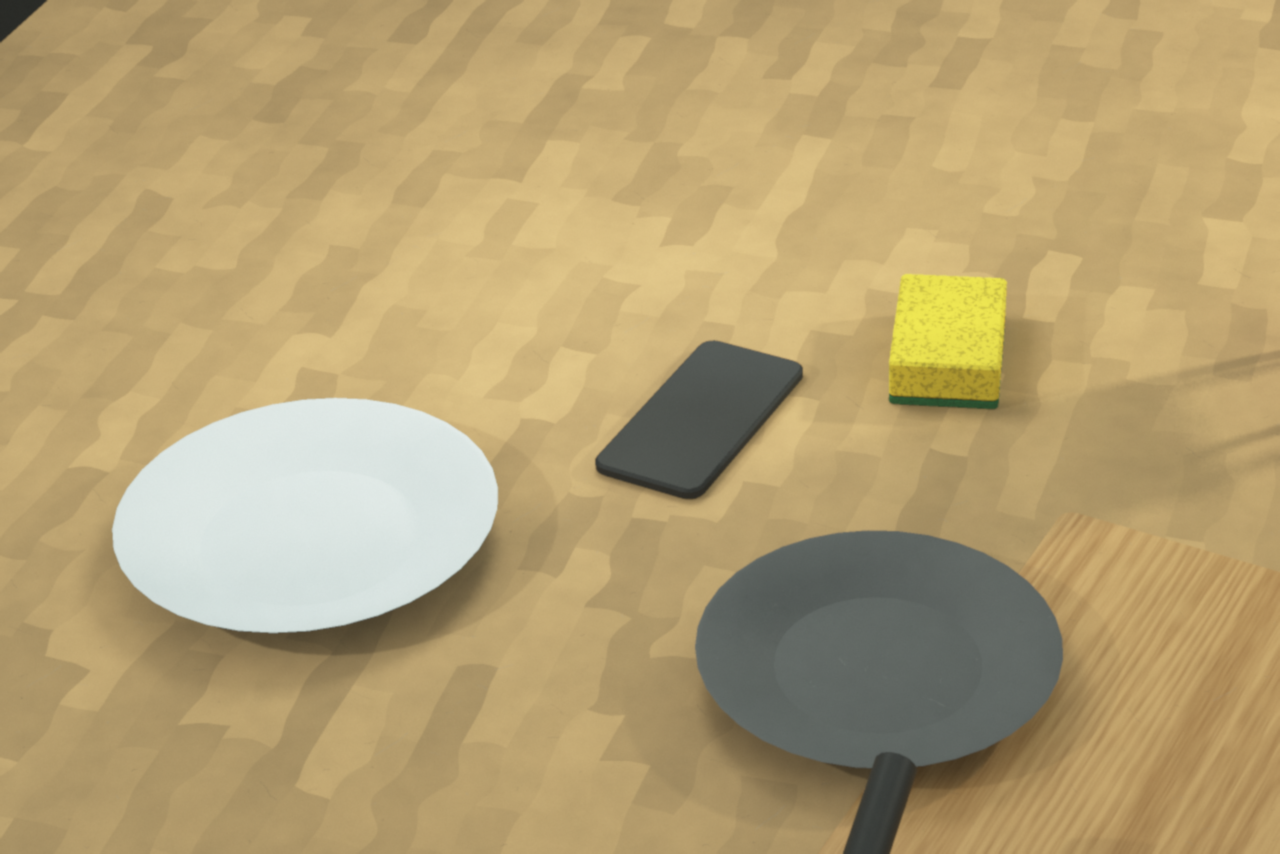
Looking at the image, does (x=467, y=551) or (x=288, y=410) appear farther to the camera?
(x=288, y=410)

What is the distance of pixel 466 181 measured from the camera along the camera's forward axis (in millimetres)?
1904

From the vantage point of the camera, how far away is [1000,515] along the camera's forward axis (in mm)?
1552

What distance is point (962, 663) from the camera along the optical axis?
4.716ft

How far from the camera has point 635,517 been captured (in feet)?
5.141

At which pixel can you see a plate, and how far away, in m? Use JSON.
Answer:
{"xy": [305, 515], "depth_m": 1.577}

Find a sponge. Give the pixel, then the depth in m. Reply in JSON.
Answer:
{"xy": [948, 342], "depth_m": 1.646}

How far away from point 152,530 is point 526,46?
2.189 feet

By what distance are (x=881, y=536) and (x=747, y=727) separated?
18.1 cm

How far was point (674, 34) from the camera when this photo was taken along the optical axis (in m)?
2.080

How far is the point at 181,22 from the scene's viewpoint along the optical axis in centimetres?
213.8

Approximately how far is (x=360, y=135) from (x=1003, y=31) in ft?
1.687

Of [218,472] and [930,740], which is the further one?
[218,472]

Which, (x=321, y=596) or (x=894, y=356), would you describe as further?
(x=894, y=356)

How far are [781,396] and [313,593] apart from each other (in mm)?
332

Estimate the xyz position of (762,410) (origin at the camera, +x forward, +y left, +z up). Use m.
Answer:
(1.637, -0.077, 0.010)

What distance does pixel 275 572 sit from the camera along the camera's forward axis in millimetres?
1533

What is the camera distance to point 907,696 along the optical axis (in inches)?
55.80

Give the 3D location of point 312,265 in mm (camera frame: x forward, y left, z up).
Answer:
(1819, 228, 113)
